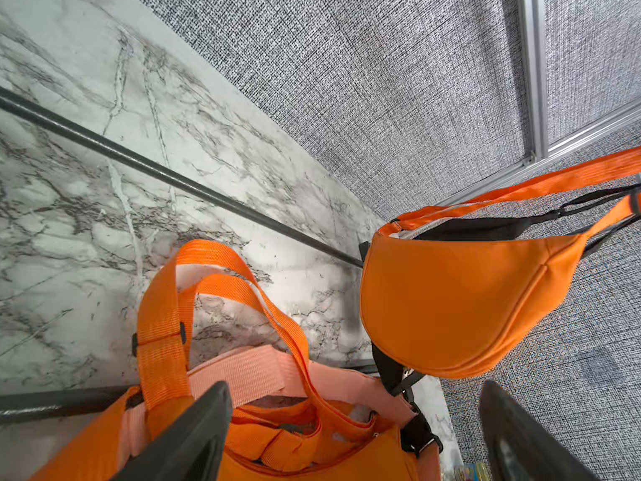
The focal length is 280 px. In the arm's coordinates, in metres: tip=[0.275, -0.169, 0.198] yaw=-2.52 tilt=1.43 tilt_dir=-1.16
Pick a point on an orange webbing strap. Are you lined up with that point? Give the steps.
Orange webbing strap: at (91, 458)
Spot straight below the gripper: (92, 472)
Offset right in the image ≈ -0.020 m
Offset up in the image ≈ -0.004 m
Image right, in the arm's axes = (cos(yaw), sin(yaw)) = (cos(-2.52), sin(-2.52)) = (-0.813, -0.582)
Image up, in the arm's axes = (-sin(yaw), cos(yaw)) = (0.582, -0.813)
Move = offset right * image right + offset up * image up = -0.020 * (-0.813, -0.582) + (-0.004) * (0.582, -0.813) = (0.014, 0.015) m
Goal = tip + move = (0.275, -0.169) + (0.014, 0.015) = (0.289, -0.154) m
Length of the move = sqrt(0.014^2 + 0.015^2) = 0.021 m
Lined up (within 0.02 m)? 0.021 >= 0.02, so no
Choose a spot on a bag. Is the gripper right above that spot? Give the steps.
Bag: at (460, 287)
Spot straight below the gripper: (92, 472)
Offset right in the image ≈ 0.144 m
Offset up in the image ≈ 0.125 m
Image right, in the arm's axes = (cos(yaw), sin(yaw)) = (cos(-2.52), sin(-2.52)) = (-0.813, -0.582)
Image up, in the arm's axes = (-sin(yaw), cos(yaw)) = (0.582, -0.813)
Move = offset right * image right + offset up * image up = 0.144 * (-0.813, -0.582) + 0.125 * (0.582, -0.813) = (-0.044, -0.185) m
Goal = tip + move = (0.275, -0.169) + (-0.044, -0.185) = (0.231, -0.354) m
Length of the move = sqrt((-0.044)^2 + (-0.185)^2) = 0.190 m
Lined up (within 0.02 m)? 0.190 >= 0.02, so no
